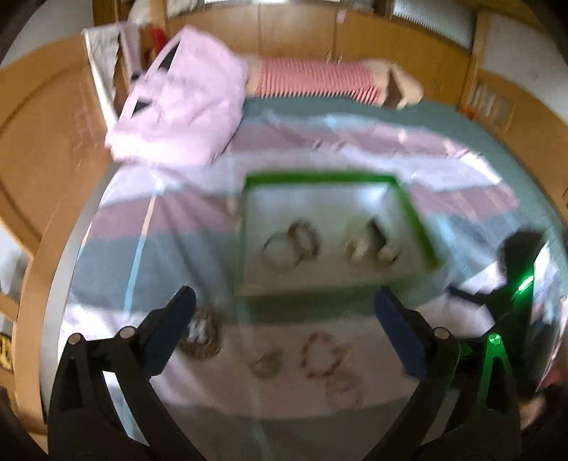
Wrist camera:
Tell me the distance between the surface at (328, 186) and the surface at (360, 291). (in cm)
20.0

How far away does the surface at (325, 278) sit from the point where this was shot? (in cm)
31.2

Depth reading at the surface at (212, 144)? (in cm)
46.3

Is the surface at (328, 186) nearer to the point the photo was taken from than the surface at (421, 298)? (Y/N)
N

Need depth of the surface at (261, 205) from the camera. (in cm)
39.5

